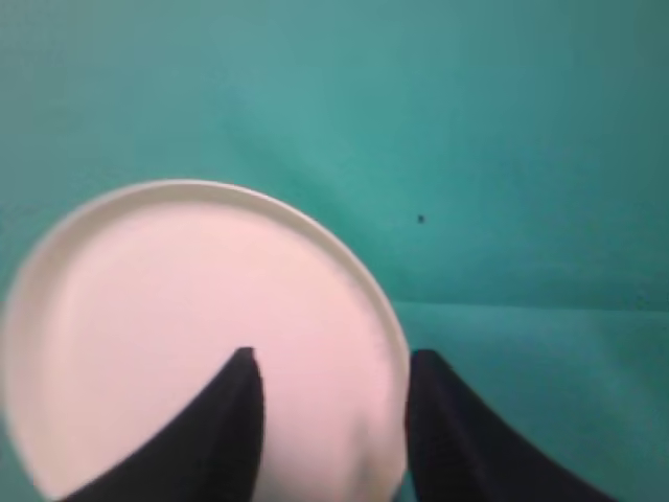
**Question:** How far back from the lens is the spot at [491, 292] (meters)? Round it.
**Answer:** about 0.28 m

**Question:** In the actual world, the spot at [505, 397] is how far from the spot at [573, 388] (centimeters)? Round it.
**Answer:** about 4 cm

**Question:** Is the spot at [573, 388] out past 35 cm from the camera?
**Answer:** nope

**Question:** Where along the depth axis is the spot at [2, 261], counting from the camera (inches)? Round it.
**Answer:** about 12 in

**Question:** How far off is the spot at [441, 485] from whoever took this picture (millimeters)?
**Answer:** about 88 mm

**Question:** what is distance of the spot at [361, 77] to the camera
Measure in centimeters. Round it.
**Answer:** about 27 cm

